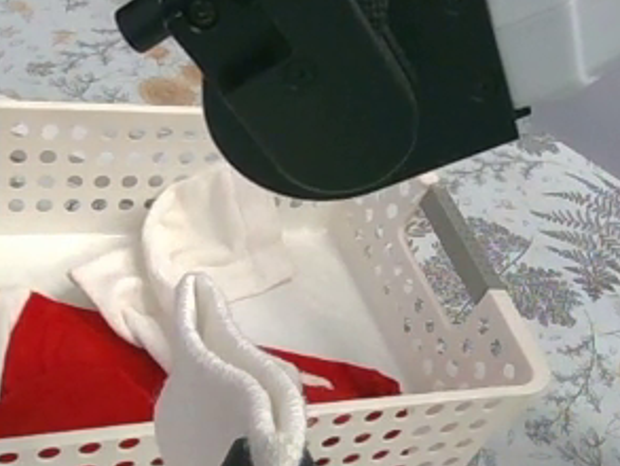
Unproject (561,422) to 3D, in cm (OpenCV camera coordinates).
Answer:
(14.2, 10.7, 50.6)

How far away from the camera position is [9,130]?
18.07 inches

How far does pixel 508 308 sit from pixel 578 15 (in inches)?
9.87

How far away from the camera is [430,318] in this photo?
0.48 m

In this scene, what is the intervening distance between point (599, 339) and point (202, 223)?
0.26 metres

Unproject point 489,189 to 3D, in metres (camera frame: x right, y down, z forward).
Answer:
(0.130, -0.029, 0.671)

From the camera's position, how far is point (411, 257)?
50.1 cm

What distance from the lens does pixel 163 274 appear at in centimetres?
47.0

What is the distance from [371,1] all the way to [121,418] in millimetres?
275

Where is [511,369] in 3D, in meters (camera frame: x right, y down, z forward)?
(0.093, 0.064, 0.420)

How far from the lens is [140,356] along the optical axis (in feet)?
1.44

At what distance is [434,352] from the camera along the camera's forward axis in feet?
1.55

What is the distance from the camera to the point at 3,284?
18.33 inches

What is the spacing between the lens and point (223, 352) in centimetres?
15.6

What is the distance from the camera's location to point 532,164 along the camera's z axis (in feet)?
2.35
